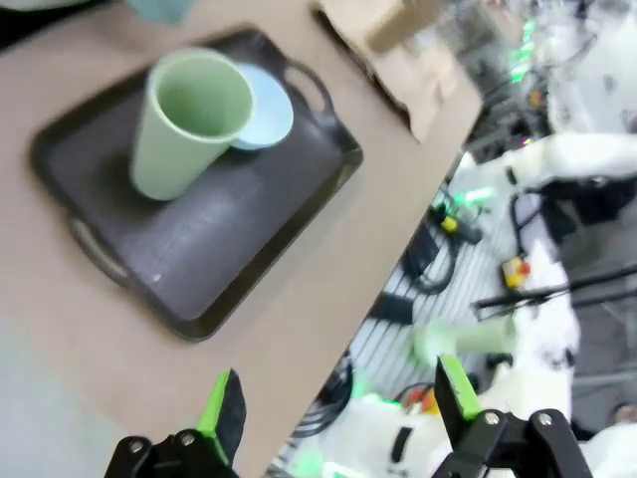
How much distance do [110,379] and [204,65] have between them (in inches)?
12.10

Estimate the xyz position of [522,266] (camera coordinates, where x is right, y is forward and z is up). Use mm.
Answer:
(643, 1020, -67)

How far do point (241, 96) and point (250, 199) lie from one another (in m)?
0.172

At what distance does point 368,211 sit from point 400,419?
12.87 inches

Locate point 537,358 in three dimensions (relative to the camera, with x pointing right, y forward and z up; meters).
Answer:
(0.692, 0.958, -0.359)

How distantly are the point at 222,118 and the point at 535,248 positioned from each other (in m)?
1.225

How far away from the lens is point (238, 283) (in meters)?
0.397

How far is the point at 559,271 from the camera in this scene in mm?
1200

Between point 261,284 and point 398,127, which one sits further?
point 398,127

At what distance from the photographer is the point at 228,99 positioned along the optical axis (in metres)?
0.296

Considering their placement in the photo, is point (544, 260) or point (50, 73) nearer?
point (50, 73)

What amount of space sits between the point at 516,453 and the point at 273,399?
1.182 ft

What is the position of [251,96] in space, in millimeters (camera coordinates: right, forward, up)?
(-55, 275, 121)

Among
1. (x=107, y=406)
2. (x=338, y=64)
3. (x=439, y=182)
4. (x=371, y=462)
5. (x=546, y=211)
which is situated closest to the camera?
(x=107, y=406)

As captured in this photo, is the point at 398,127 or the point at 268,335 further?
the point at 398,127

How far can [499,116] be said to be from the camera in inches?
100.11

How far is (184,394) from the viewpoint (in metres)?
0.342

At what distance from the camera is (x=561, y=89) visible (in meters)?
2.071

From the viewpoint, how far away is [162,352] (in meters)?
0.341

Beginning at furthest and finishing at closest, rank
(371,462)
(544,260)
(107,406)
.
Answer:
(544,260) > (371,462) > (107,406)

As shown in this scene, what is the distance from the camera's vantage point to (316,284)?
47.5 centimetres

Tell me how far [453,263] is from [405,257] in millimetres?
196

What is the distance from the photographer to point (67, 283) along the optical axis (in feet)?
0.977
